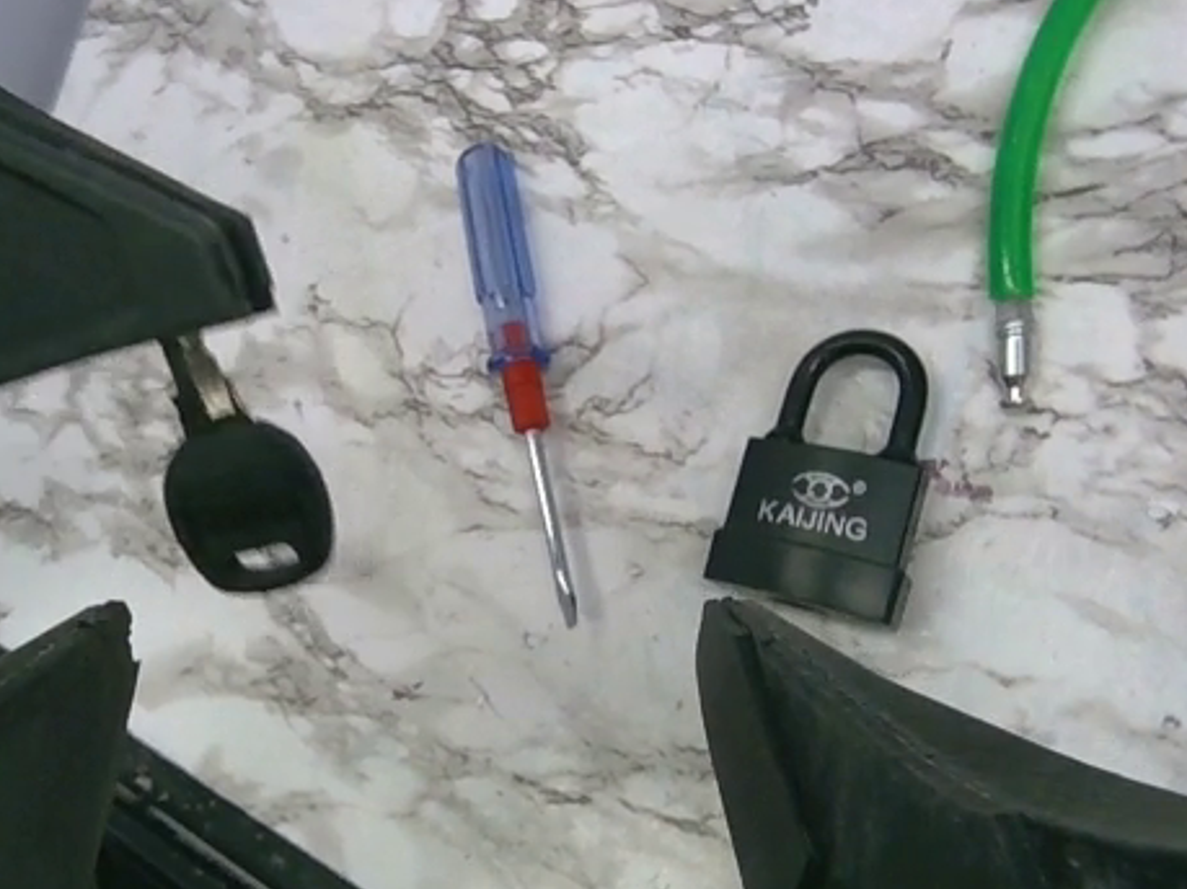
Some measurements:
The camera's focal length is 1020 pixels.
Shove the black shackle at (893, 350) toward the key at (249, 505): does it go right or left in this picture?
Left
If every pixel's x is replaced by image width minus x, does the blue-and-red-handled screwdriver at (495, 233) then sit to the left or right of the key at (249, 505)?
Left
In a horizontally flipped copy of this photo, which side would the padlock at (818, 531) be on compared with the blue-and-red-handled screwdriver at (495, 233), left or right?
Left
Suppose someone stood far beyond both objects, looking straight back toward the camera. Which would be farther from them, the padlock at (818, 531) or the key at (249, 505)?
The key
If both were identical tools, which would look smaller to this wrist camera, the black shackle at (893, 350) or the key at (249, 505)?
The black shackle
